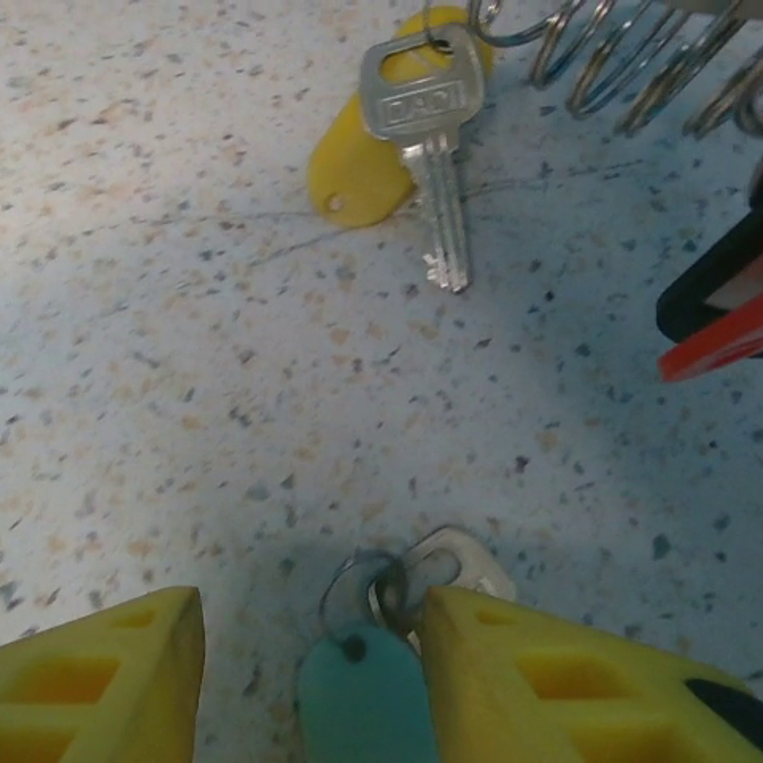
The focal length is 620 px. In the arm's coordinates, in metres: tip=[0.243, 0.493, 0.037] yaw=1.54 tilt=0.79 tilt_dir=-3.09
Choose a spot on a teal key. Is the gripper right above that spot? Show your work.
Teal key: pixel (364, 708)
Where the gripper would land: (322, 615)
Gap right in the image ~ 0.006 m
Gap up in the image ~ -0.015 m
Image right, in the arm's axes = (cos(yaw), sin(yaw)) = (cos(1.54), sin(1.54)) = (0.031, 1.000)
Image up, in the arm's axes = (-sin(yaw), cos(yaw)) = (-1.000, 0.031)
Move = gap right * image right + gap up * image up = 0.006 * (0.031, 1.000) + (-0.015) * (-1.000, 0.031) = (0.015, 0.006) m
Goal = tip + move = (0.243, 0.493) + (0.015, 0.006) = (0.258, 0.499) m
Length of the move = sqrt(0.015**2 + 0.006**2) = 0.016 m
Lined up (within 0.02 m)? 0.016 < 0.02, so yes
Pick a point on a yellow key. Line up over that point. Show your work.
Yellow key: pixel (425, 96)
Where the gripper would land: (322, 615)
Gap right in the image ~ 0.022 m
Gap up in the image ~ 0.091 m
Image right, in the arm's axes = (cos(yaw), sin(yaw)) = (cos(1.54), sin(1.54)) = (0.031, 1.000)
Image up, in the arm's axes = (-sin(yaw), cos(yaw)) = (-1.000, 0.031)
Move = gap right * image right + gap up * image up = 0.022 * (0.031, 1.000) + 0.091 * (-1.000, 0.031) = (-0.090, 0.025) m
Goal = tip + move = (0.243, 0.493) + (-0.090, 0.025) = (0.153, 0.518) m
Length of the move = sqrt((-0.090)**2 + 0.025**2) = 0.093 m
Lined up before moving (within 0.02 m)? 0.093 >= 0.02, so no
